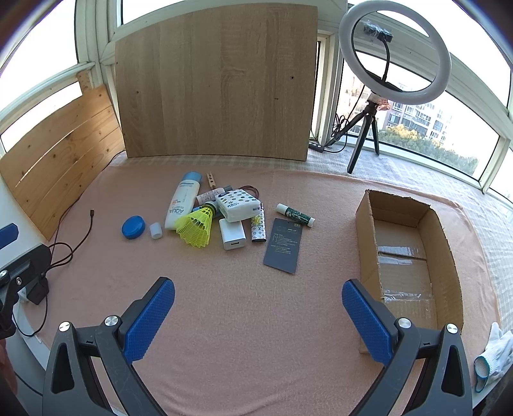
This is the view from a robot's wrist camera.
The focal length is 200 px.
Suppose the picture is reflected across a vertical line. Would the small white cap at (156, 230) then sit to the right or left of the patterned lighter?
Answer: Right.
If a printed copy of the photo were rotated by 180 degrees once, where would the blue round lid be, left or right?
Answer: Right.
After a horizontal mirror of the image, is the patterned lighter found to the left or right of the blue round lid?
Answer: Left.
